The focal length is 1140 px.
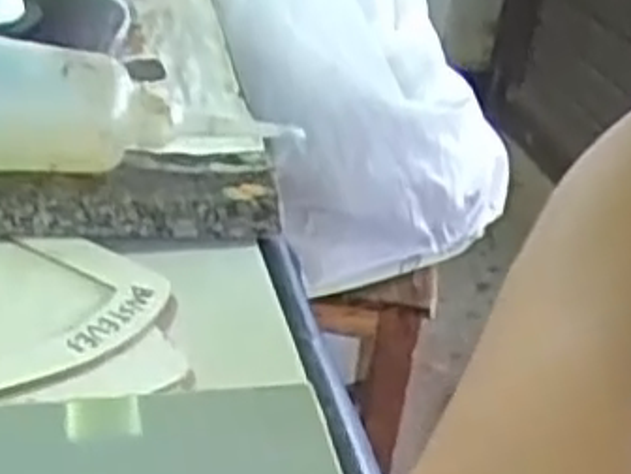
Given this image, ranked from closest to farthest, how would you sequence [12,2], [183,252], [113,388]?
[113,388]
[183,252]
[12,2]

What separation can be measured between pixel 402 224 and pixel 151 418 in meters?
0.663

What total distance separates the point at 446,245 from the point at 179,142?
19.96 inches

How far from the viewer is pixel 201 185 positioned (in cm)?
56.9

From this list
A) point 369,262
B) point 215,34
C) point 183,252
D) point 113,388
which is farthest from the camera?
point 369,262

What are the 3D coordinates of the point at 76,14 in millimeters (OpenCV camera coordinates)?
(-166, -154, 797)

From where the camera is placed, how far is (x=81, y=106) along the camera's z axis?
0.561m

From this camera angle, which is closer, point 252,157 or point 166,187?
point 166,187

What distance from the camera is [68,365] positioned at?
450 millimetres

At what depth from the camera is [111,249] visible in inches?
21.51

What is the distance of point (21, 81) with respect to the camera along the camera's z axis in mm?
560

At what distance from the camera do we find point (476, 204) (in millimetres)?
1079

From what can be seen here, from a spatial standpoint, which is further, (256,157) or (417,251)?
(417,251)

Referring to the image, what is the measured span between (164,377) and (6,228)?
0.134 m

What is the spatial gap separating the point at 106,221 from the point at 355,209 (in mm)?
476

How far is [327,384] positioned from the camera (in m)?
0.466

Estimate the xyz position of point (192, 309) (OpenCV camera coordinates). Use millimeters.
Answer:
(-62, 36, 574)

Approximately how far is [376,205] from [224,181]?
450mm

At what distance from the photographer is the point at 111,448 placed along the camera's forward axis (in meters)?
0.391

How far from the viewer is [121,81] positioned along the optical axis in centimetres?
56.4

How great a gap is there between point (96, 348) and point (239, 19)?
853 millimetres

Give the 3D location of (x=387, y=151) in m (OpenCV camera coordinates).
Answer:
(0.060, -0.071, 0.966)

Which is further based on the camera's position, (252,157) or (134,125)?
(252,157)
